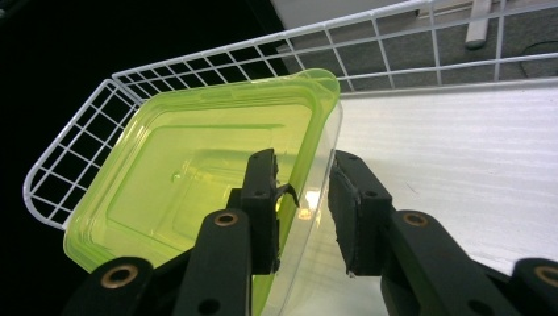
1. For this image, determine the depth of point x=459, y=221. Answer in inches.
4.5 in
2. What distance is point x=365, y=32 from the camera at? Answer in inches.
61.4 in
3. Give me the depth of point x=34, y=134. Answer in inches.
36.3 in
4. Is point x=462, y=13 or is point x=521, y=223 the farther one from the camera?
point x=462, y=13
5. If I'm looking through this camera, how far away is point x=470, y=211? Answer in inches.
4.5 in
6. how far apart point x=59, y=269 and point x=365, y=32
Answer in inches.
68.6 in
